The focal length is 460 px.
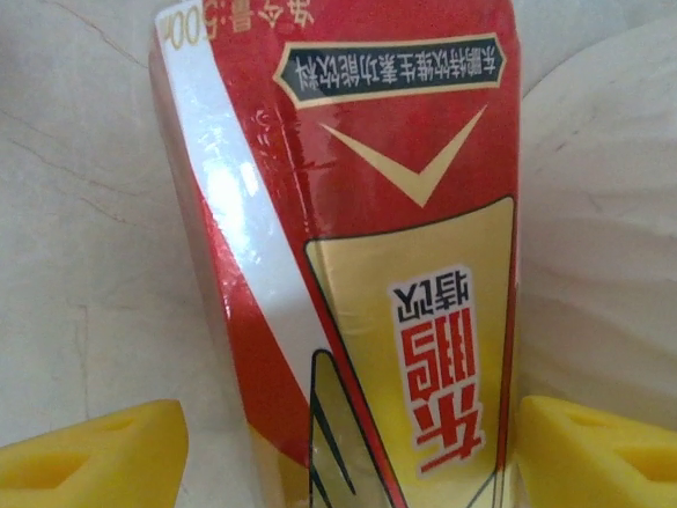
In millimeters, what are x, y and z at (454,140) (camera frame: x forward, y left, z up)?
(70, -18, 18)

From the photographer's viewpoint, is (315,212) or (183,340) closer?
(315,212)

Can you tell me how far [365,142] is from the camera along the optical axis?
0.064 metres

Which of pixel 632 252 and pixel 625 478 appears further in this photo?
pixel 632 252

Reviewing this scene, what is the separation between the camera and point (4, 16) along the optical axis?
9.8 cm

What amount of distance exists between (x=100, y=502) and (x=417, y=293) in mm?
55

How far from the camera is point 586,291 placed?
3.88 inches

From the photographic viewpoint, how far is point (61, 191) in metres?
0.107

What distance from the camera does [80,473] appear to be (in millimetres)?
64

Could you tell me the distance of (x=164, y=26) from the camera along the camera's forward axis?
6.0cm

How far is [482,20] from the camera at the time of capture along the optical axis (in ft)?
0.225

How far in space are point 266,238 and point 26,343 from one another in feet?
0.270

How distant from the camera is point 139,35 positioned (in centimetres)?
10.8

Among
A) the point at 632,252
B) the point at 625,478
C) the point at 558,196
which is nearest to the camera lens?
the point at 625,478

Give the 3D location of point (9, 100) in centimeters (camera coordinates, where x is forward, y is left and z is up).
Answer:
(10.0, 7.3, 3.4)

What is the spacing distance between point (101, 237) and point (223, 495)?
0.084 m

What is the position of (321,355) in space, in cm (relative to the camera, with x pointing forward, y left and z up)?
(7.0, 0.3, -1.6)

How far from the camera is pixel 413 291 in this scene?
7.2 cm

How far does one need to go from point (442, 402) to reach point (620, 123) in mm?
76

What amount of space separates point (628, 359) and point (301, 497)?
0.067 m

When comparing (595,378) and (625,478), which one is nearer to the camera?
(625,478)

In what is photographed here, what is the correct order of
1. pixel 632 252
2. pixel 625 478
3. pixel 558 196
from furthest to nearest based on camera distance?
pixel 558 196
pixel 632 252
pixel 625 478
